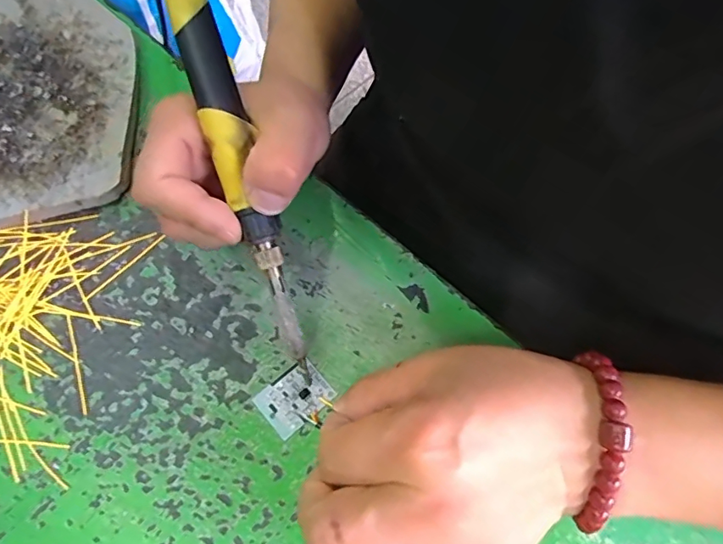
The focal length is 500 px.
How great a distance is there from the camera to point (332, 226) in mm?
280

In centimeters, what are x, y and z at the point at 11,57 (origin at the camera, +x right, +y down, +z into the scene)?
(-22.0, -13.5, 31.4)

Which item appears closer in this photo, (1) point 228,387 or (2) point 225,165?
(2) point 225,165

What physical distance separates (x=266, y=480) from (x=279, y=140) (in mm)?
146

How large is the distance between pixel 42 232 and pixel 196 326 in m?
0.105

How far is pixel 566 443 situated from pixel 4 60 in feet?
1.246

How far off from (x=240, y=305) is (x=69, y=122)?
15.5 cm

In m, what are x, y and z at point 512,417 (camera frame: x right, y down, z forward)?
(0.053, 0.051, 0.177)

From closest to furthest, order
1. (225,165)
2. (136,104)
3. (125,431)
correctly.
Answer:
(225,165), (125,431), (136,104)

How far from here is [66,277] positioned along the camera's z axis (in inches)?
10.35

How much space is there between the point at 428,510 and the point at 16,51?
0.358 meters

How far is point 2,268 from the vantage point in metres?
0.259

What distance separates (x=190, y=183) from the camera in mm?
201

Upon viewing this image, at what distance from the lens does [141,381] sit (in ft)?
0.787

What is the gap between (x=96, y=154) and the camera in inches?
11.12

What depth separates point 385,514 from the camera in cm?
16.7

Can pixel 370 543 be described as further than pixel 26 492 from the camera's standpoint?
No

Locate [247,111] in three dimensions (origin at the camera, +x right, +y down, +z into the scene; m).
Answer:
(-0.048, -0.068, 0.214)

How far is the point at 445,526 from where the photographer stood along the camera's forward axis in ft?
0.540

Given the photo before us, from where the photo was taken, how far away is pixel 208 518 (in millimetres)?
214

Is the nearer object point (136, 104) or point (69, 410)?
point (69, 410)

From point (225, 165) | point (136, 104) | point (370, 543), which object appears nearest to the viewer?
point (370, 543)

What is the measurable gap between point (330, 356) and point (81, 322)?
0.126 m
